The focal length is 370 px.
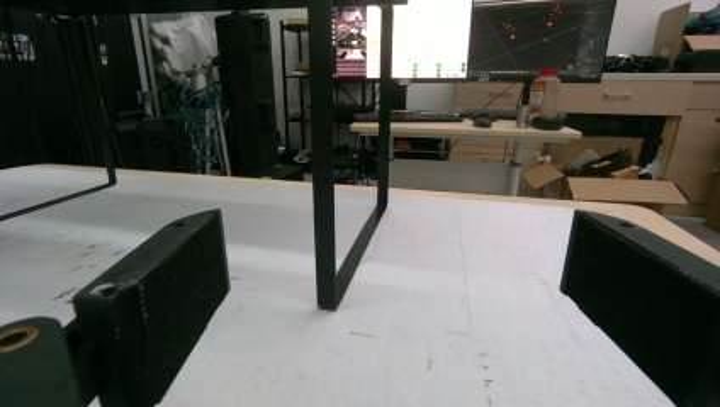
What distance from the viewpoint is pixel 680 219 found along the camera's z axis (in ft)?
7.019

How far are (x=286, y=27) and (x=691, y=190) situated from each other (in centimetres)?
293.3

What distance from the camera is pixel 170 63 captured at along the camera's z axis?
2205 mm

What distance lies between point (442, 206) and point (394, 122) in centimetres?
106.3

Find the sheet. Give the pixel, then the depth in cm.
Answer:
(474, 287), 25.2 cm

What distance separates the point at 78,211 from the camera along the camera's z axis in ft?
1.270

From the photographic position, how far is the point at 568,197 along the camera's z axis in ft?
6.416

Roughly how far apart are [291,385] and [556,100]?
1452 millimetres

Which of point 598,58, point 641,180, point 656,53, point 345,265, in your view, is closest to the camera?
point 345,265

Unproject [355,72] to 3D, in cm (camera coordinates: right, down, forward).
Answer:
(-1.7, -58.7, 165.3)

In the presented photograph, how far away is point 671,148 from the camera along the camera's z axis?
2.083 m

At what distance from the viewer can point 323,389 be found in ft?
0.552

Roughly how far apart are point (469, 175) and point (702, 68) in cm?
149.7

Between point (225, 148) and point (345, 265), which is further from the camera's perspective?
point (225, 148)

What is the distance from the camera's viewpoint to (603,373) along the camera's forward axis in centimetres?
17.8

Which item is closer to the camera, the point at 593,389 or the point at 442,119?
the point at 593,389

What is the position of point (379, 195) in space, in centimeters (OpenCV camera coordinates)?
(2.2, -0.8, 40.0)

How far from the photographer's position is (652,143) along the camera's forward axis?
7.114ft
